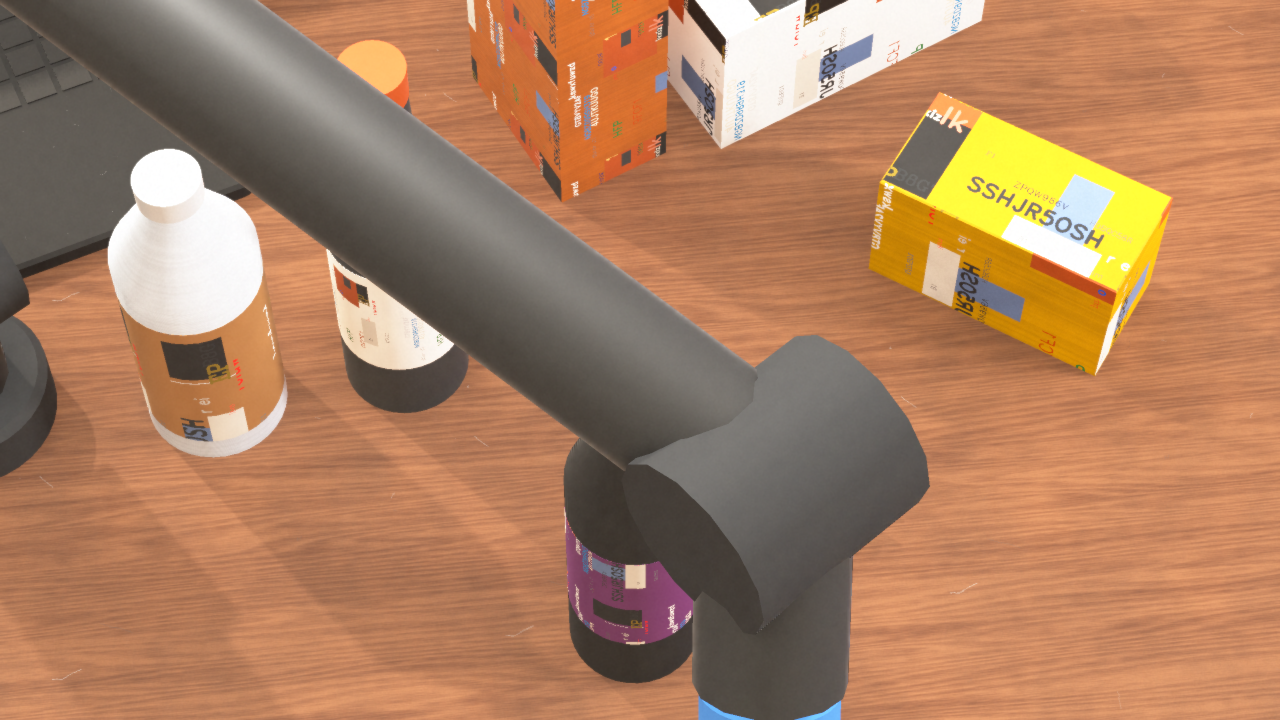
Prompt: please estimate depth for the bottle at (197, 310)
Roughly is fine.
Response: 4 ft

Prompt: please estimate depth for the box at (1017, 232)
A: 9 ft
B: 19 ft
C: 4 ft
D: 39 ft
Response: C: 4 ft

Prompt: please estimate depth for the spot at (533, 45)
A: 4 ft
B: 17 ft
C: 7 ft
D: 11 ft
Response: A: 4 ft

Prompt: please estimate depth for the spot at (998, 575)
A: 4 ft
B: 2 ft
Response: A: 4 ft

Prompt: please estimate depth for the spot at (4, 683)
A: 4 ft
B: 2 ft
Response: A: 4 ft

